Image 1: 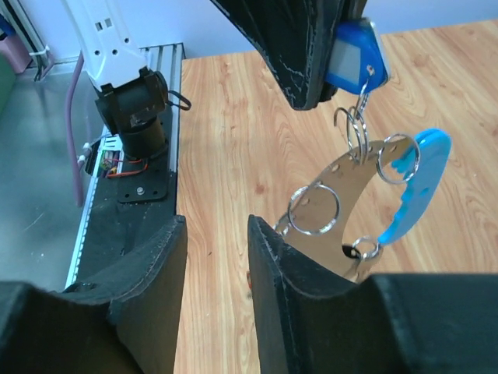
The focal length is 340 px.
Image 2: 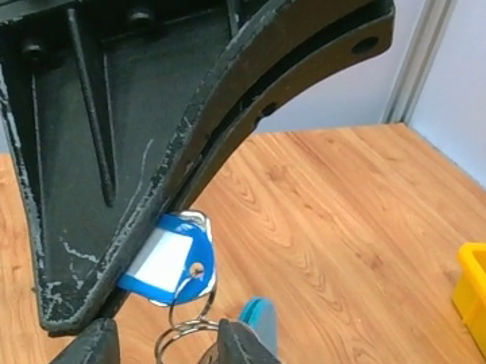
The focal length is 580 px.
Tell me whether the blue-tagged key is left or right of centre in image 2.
Left
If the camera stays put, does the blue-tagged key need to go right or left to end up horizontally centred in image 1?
Left
